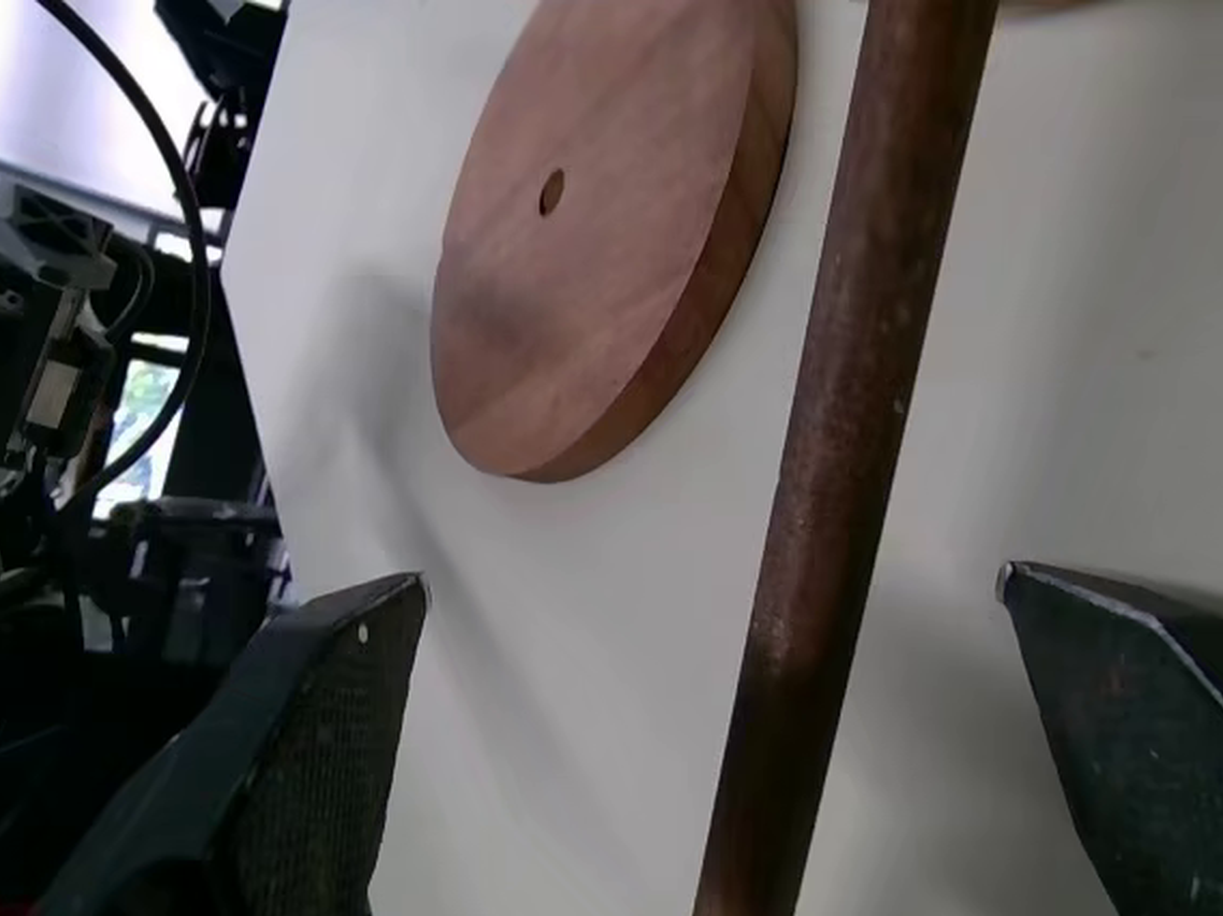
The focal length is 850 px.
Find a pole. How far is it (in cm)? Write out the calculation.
Location: (826, 519)
Edges: (774, 503), (883, 526)
Apparent size = √((883 - 774)² + (526 - 503)²) = 111 px
Real size ≈ 1.0 cm
Distance from the camera = focal length × real size / apparent size = 850 × 1.0 / 111 = 7.7 cm
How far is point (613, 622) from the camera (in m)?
0.165
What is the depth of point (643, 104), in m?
0.174
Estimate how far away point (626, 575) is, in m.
0.165
